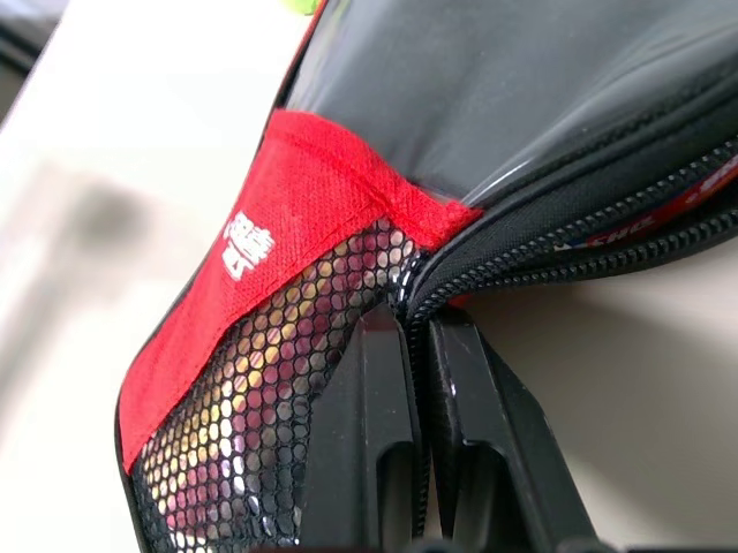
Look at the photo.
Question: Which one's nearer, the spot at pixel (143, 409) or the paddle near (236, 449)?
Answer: paddle near (236, 449)

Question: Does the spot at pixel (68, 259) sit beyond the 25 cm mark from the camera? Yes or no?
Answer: yes

